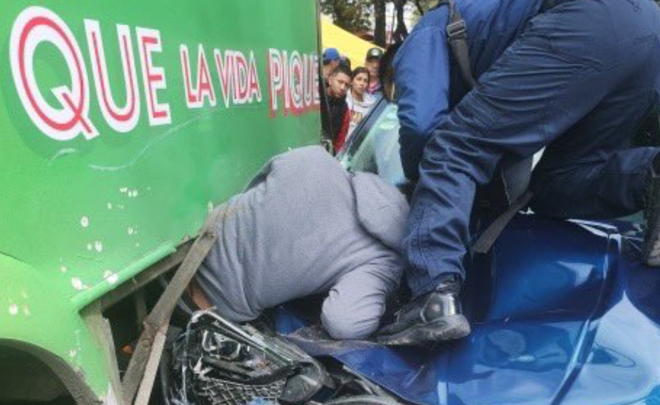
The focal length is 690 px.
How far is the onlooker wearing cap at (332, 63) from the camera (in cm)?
671.5
